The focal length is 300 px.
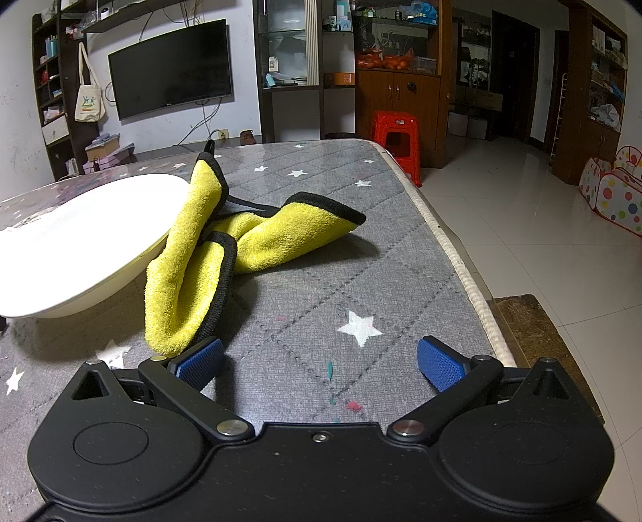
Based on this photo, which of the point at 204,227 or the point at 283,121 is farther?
the point at 283,121

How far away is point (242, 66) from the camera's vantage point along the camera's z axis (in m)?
1.81

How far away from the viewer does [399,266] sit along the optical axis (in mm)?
215

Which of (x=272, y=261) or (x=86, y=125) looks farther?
(x=86, y=125)

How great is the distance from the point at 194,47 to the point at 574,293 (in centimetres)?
284.7

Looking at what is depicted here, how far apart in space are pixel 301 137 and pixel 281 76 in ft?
1.72

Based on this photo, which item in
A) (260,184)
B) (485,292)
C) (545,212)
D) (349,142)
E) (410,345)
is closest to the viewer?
(410,345)

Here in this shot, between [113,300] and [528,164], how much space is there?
3.81 metres

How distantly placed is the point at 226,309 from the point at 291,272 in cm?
5.4

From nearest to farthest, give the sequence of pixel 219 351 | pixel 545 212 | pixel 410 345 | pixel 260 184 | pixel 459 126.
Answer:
pixel 219 351 → pixel 410 345 → pixel 260 184 → pixel 545 212 → pixel 459 126

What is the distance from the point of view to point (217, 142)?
207.2cm

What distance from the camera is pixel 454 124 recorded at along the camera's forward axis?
3.12m

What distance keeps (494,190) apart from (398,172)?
6.956 ft

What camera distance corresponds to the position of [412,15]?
1641 mm

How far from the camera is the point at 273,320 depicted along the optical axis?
0.18m

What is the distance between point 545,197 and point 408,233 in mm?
2578

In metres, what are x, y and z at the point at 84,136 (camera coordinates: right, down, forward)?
(-2.021, -1.106, 1.784)

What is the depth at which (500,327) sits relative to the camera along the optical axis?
15.9 cm

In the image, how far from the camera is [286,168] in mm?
394

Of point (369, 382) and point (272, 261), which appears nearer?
point (369, 382)

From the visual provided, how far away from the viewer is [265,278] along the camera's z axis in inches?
8.19

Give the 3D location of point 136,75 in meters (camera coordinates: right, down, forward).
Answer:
(-1.461, -1.513, 1.680)

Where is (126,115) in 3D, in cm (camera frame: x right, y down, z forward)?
(-162.5, -125.7, 188.8)
